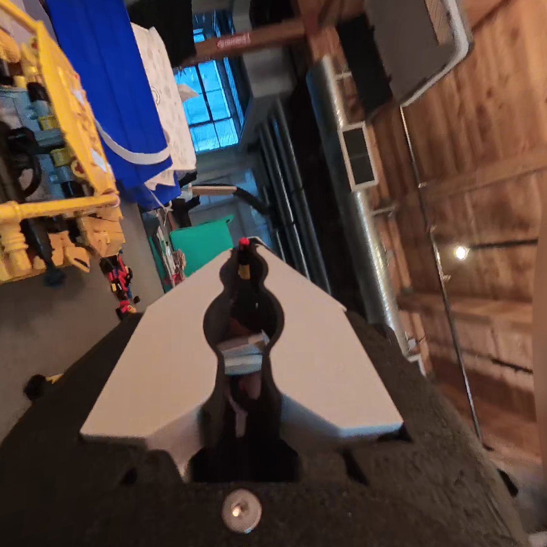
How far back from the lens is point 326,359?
Point 326,359 sits about 0.081m away.
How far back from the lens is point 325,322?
Point 325,322 sits about 0.093m away.
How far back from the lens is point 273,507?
Point 273,507 sits about 0.050m away.
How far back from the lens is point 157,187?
Point 157,187 sits about 0.652m away.
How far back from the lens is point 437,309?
Point 437,309 sits about 3.684m away.
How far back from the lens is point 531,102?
Point 531,102 sits about 2.640m away.
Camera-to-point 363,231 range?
About 3.906m.
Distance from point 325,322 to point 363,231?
roughly 3.973m
